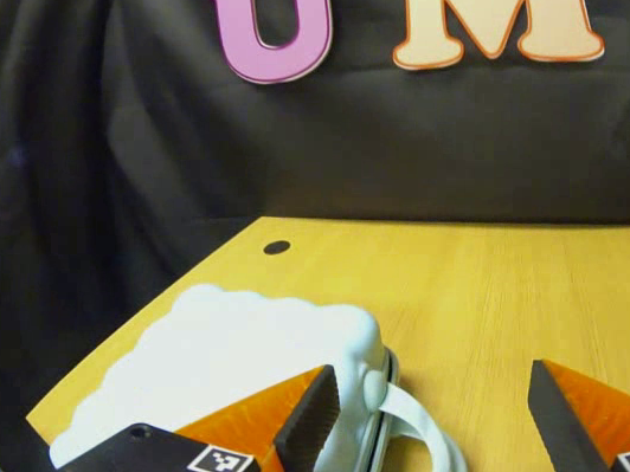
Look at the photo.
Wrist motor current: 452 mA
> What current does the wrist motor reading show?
452 mA
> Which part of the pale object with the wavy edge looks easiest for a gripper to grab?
the curved loop at its side
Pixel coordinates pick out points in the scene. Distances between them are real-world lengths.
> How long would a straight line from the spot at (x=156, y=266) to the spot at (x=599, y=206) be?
roughly 1.079 meters
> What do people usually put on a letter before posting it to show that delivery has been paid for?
a postage stamp
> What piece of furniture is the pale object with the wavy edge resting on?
table
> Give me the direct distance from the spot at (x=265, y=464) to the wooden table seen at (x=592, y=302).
roughly 0.449 meters
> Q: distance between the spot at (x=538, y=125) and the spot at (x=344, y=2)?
roughly 0.411 meters
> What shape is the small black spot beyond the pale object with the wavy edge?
round or oval
